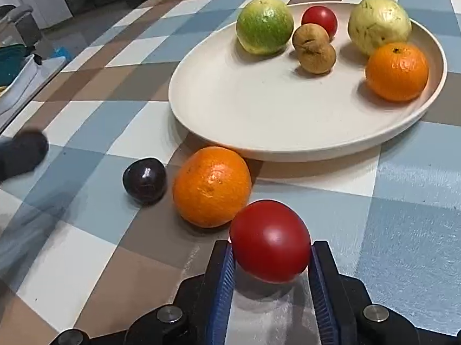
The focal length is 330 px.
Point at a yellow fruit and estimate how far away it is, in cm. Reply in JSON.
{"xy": [380, 25], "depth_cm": 20.5}
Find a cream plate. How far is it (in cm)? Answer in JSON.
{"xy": [255, 115], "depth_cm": 22.3}
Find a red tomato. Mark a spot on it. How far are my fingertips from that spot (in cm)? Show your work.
Where the fingertips would meet: pixel (273, 262), depth ~ 12.9 cm
Red tomato: pixel (270, 241), depth ~ 11.2 cm
Forward = object depth - fingertip depth = 11.2 - 12.9 = -1.7 cm
Right of the fingertips ~ -0.1 cm
Down from the fingertips ~ -1.2 cm
Distance = sqrt(forward**2 + right**2 + down**2) = sqrt((-1.7)**2 + (-0.1)**2 + (-1.2)**2) = 2.1 cm
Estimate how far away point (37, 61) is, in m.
0.74
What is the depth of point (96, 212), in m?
0.20
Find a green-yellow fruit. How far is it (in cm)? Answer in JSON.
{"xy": [264, 25], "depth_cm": 24.3}
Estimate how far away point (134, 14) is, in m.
0.49
